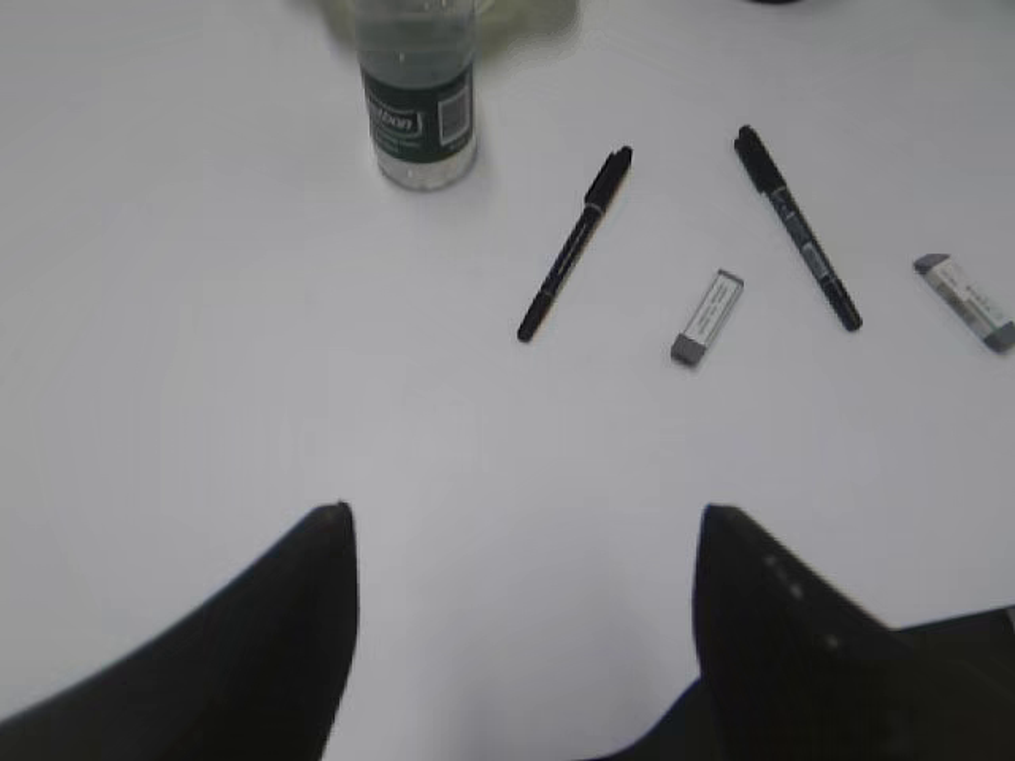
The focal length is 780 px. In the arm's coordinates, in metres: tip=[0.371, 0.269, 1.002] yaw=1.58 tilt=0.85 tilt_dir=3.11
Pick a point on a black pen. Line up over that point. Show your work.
Black pen: at (600, 194)
Where the gripper would land: (483, 689)
Offset right in the image ≈ 0.059 m
Offset up in the image ≈ 0.256 m
Image right, in the arm's axes = (cos(yaw), sin(yaw)) = (cos(1.58), sin(1.58)) = (-0.009, 1.000)
Image up, in the arm's axes = (-sin(yaw), cos(yaw)) = (-1.000, -0.009)
Move = offset right × image right + offset up × image up = 0.059 × (-0.009, 1.000) + 0.256 × (-1.000, -0.009) = (-0.257, 0.057) m
New position = tip + move = (0.371, 0.269) + (-0.257, 0.057) = (0.114, 0.326) m
Length of the move = √((-0.257)² + 0.057²) = 0.263 m
Lined up to begin with (within 0.02 m)? 0.263 ≥ 0.02, so no
